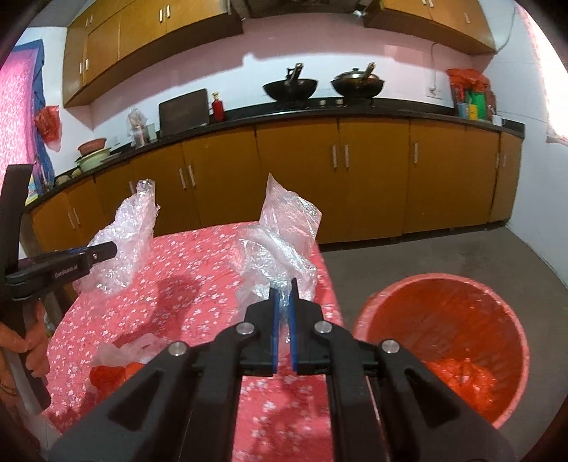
Q: I'd like the distance from the camera to the surface at (200, 150). I need it in cm.
A: Close to 95.7 centimeters.
Q: Of the surface at (273, 294) and the surface at (430, 247), which one is farther from the camera?
A: The surface at (430, 247), it's more distant.
Q: What depth would a depth sensor at the camera report for the surface at (110, 128) in cm?
A: Roughly 136.3 centimeters from the viewpoint.
